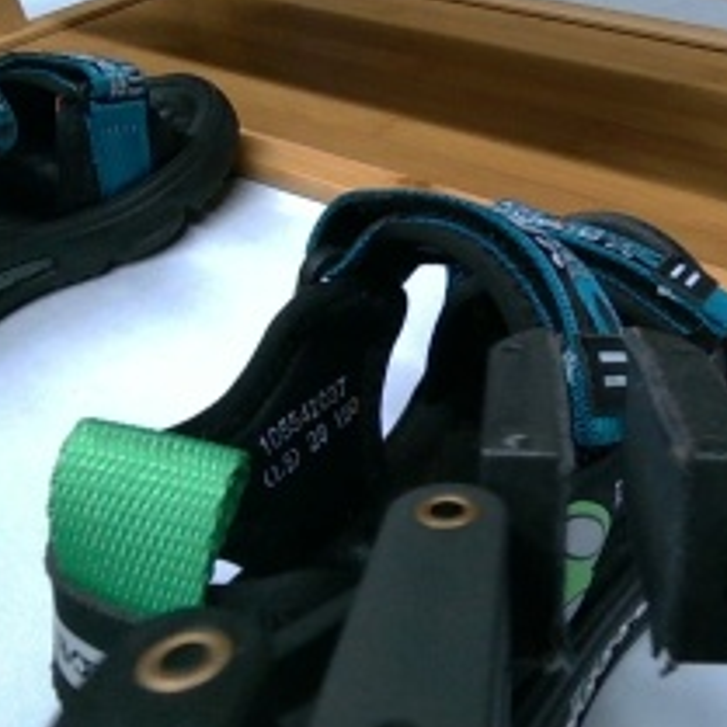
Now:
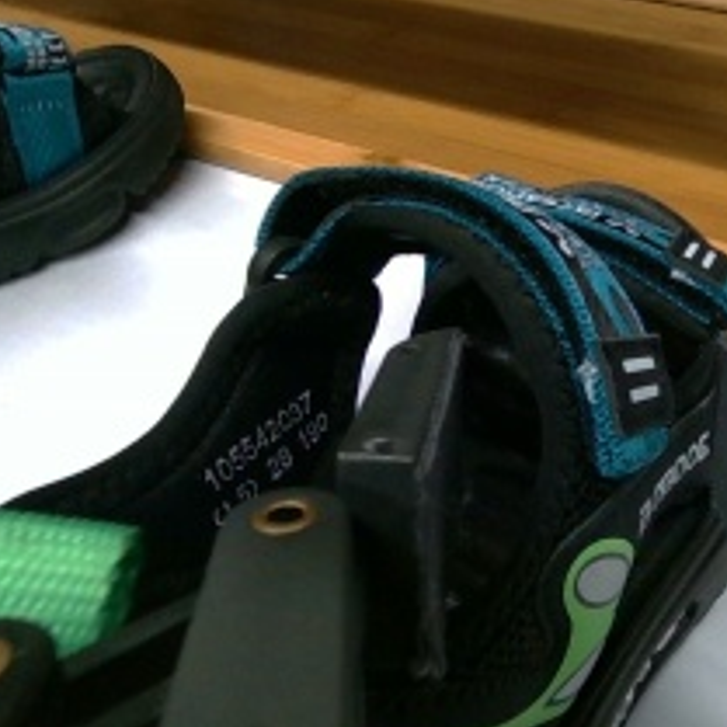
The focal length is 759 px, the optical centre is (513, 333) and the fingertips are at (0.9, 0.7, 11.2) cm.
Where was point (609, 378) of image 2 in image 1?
[586, 365]
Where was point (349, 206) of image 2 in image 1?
[383, 222]
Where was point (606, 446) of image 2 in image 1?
[582, 420]
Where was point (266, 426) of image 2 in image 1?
[309, 404]
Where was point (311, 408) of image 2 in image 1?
[345, 392]
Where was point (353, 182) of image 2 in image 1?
[387, 202]
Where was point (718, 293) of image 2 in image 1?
[698, 308]
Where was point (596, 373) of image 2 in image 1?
[576, 361]
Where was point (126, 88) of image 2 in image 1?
[189, 114]
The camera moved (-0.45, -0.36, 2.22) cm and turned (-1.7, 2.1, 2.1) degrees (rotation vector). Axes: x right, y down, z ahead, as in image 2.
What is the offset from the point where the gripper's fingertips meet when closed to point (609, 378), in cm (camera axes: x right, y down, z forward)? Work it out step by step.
In image 1: (586, 365)
Lens distortion: small
Without the rotation = (586, 365) rotated by (1.7, -2.1, -2.1) degrees = (559, 340)
Disparity in x = 559 − 609 = -50 px
Pixels from centre = 559 − 513 = 46 px
Depth = (focal length × move right − pixels from centre × move ahead) / disparity = (759 × (-0.45) − 46 × 2.22) / (-50) = (-341.55 − 102.12) / (-50) = -443.67 / (-50) = 8.9 cm
Right of the camera = (x − centre x) × depth / focal length = (609 − 513) × 8.9 / 759 = 1.1 cm
Down from the camera = (y − centre y) × depth / focal length = (378 − 333) × 8.9 / 759 = 0.5 cm
From the fingertips = (right, down, depth) − fingertips = (1.1, 0.5, 8.9) − (0.9, 0.7, 11.2) = (0.2, -0.2, -2.3) cm
Would the fingertips close on that exact spot? yes
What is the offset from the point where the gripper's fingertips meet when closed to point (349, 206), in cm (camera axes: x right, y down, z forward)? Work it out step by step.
In image 1: (383, 222)
Lens distortion: small
Without the rotation = (383, 222) rotated by (1.7, -2.1, -2.1) degrees = (349, 203)
Disparity in y = 203 − 206 = -3 px, too small to triangulate
Depth ≈ 10.6 cm
Right of the camera = (x − centre x) × depth / focal length = (349 − 513) × 10.6 / 759 = -2.3 cm
Down from the camera = (y − centre y) × depth / focal length = (206 − 333) × 10.6 / 759 = -1.8 cm
From the fingertips = (right, down, depth) − fingertips = (-2.3, -1.8, 10.6) − (0.9, 0.7, 11.2) = (-3.2, -2.5, -0.6) cm
Would the fingertips close on that exact spot? no
